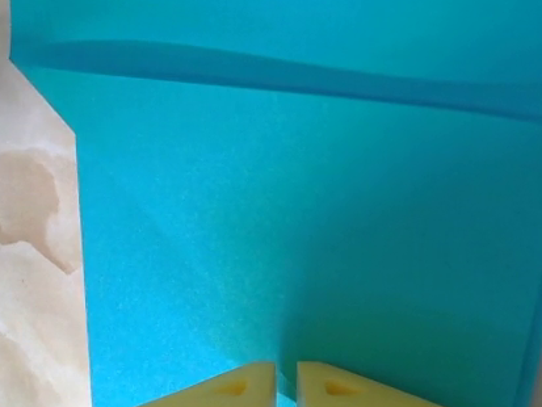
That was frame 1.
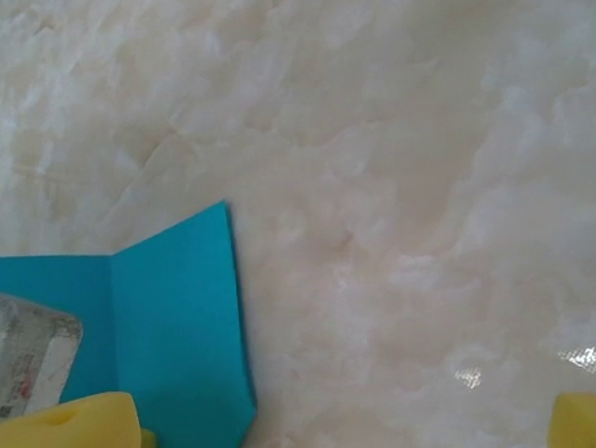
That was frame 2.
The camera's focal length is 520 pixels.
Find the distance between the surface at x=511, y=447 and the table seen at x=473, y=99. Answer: 123 mm
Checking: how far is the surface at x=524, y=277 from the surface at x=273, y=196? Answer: 115 mm
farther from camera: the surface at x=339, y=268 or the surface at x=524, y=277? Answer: the surface at x=339, y=268
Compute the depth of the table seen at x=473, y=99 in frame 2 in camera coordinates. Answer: 189 mm
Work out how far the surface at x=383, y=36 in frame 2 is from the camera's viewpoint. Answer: 216 mm
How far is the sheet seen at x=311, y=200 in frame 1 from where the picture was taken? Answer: 84 mm
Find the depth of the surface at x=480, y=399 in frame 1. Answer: 77 mm
